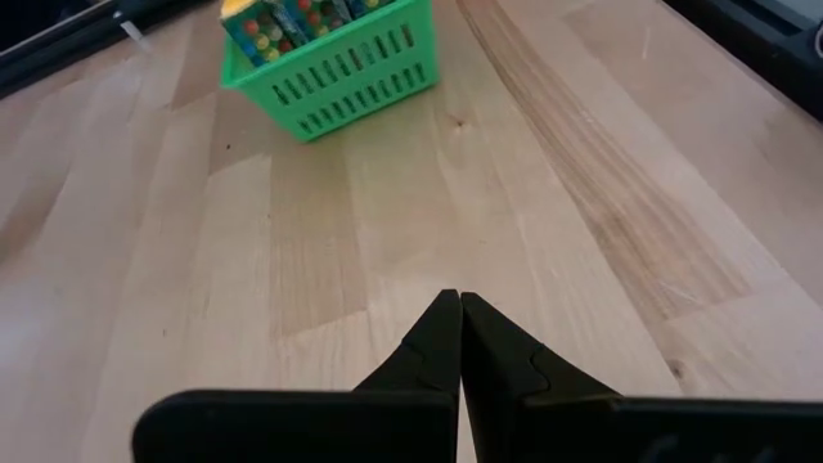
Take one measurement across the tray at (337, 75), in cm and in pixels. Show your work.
Real size ≈ 10.0 cm
Edges: (243, 93), (434, 53)
Size in the image = √((434 − 243)² + (93 − 53)²) = 195 px
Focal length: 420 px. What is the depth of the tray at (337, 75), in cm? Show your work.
Distance = focal length × real size / size in the image = 420 × 10.0 / 195 = 21.5 cm
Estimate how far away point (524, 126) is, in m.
0.199
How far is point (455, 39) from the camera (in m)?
0.256
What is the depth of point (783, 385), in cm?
11.6
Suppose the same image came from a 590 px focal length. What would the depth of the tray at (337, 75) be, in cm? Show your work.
Distance = focal length × real size / size in the image = 590 × 10.0 / 195 = 30.3 cm
